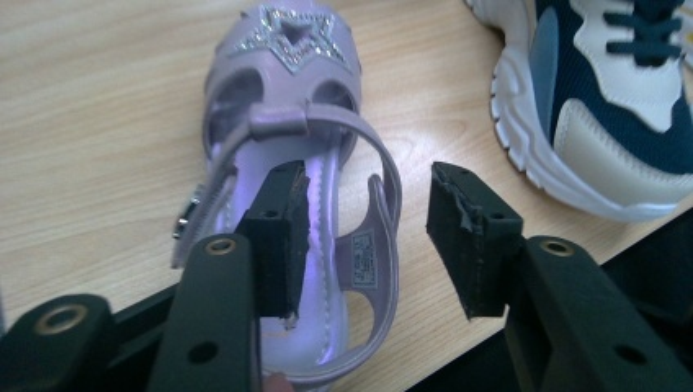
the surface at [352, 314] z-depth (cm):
15.1
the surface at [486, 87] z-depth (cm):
21.8
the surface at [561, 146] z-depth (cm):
17.2
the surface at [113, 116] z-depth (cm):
16.4
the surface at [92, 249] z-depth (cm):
14.1
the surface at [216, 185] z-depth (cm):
9.8
